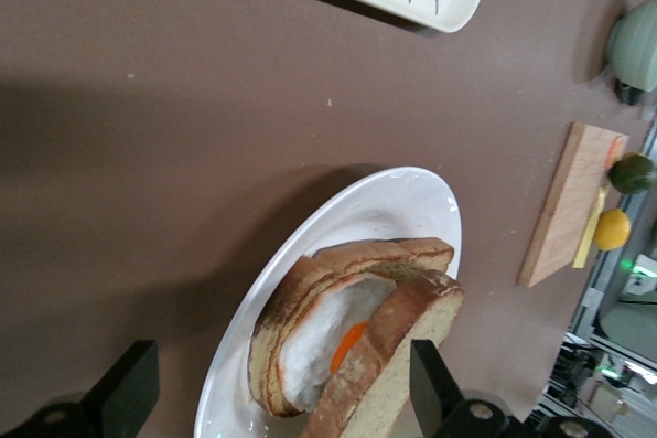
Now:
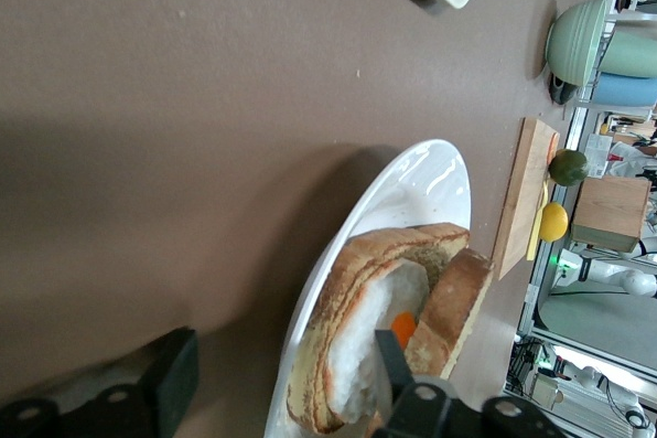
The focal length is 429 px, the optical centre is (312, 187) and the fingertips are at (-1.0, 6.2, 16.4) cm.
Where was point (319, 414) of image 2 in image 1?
[273, 400]
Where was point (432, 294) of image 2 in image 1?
[376, 312]
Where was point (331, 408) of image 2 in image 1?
[285, 397]
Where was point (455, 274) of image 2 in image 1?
[400, 297]
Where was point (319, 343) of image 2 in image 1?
[271, 342]
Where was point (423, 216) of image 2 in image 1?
[407, 231]
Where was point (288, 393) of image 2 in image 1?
[248, 378]
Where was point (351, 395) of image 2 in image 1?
[302, 389]
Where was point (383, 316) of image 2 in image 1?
[337, 324]
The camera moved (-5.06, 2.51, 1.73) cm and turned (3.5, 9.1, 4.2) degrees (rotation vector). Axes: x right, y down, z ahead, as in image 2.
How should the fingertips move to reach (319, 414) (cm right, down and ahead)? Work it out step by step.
Match in image 1: (273, 400)
Lens distortion: small
Without the rotation = (273, 400) rotated by (-3.5, -9.1, -4.2) degrees = (218, 445)
Parallax in x = 218 - 319 = -101 px
Pixels from centre = 218 - 312 = -94 px
Depth = (focal length * move right - pixels from centre * move ahead) / parallax = (429 * (-5.06) - (-94) * 1.73) / (-101) = (-2170.74 - (-162.62)) / (-101) = -2008.12 / (-101) = 19.9 cm
Right of the camera = (x - centre x) * depth / focal length = (319 - 312) * 19.9 / 429 = 0.3 cm
Down from the camera = (y - centre y) * depth / focal length = (414 - 187) * 19.9 / 429 = 10.5 cm
From the fingertips = (right, down, depth) - fingertips = (0.3, 10.5, 19.9) - (-1.0, 6.2, 16.4) = (1.3, 4.3, 3.5) cm
Would the fingertips close on that exact spot? no
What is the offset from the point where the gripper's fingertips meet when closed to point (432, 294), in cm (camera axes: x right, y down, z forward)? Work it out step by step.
Match in image 1: (376, 312)
Lens distortion: small
Without the rotation = (376, 312) rotated by (-3.5, -9.1, -4.2) degrees = (318, 337)
Parallax in x = 318 - 432 = -114 px
Pixels from centre = 318 - 312 = 6 px
Depth = (focal length * move right - pixels from centre * move ahead) / parallax = (429 * (-5.06) - 6 * 1.73) / (-114) = (-2170.74 - 10.38) / (-114) = -2181.12 / (-114) = 19.1 cm
Right of the camera = (x - centre x) * depth / focal length = (432 - 312) * 19.1 / 429 = 5.3 cm
Down from the camera = (y - centre y) * depth / focal length = (294 - 187) * 19.1 / 429 = 4.8 cm
From the fingertips = (right, down, depth) - fingertips = (5.3, 4.8, 19.1) - (-1.0, 6.2, 16.4) = (6.3, -1.4, 2.7) cm
Would the fingertips close on that exact spot? no
